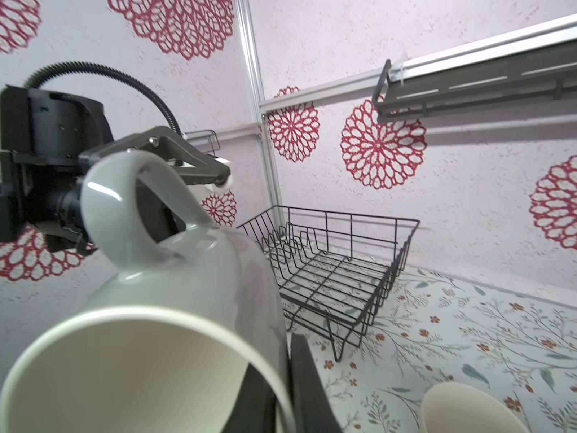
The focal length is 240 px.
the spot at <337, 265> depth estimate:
66 cm.
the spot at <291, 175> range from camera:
82 cm.
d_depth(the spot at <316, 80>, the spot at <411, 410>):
31 cm.
